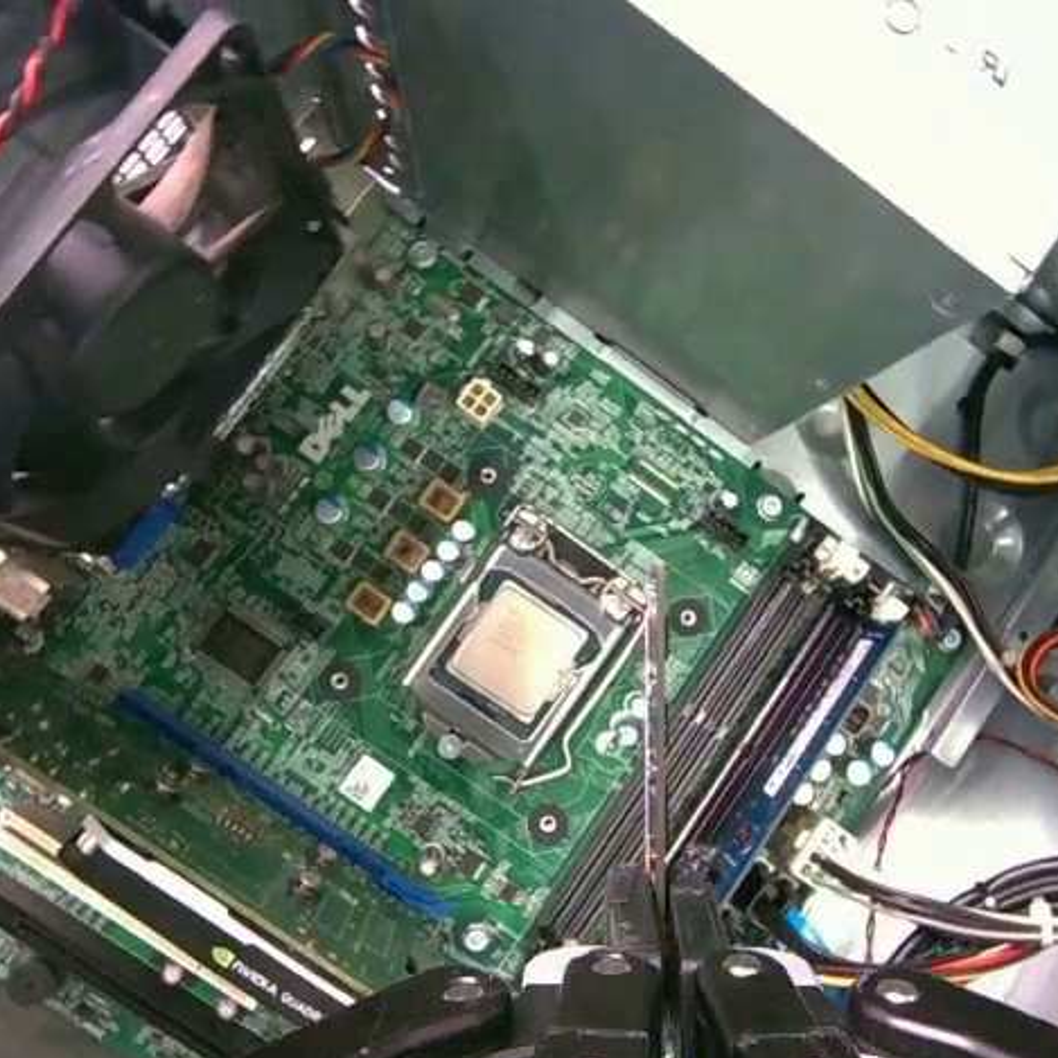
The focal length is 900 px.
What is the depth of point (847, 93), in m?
0.140
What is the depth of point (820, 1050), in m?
0.084
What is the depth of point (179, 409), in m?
0.208
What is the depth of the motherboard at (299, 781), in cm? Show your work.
Actual size ≈ 23.7 cm
Edges: (70, 970), (712, 443)
Size in pixels = √((712 - 70)² + (970 - 443)²) = 831 px
Depth = focal length · actual size / size in pixels = 900 · 23.7 / 831 = 25.7 cm
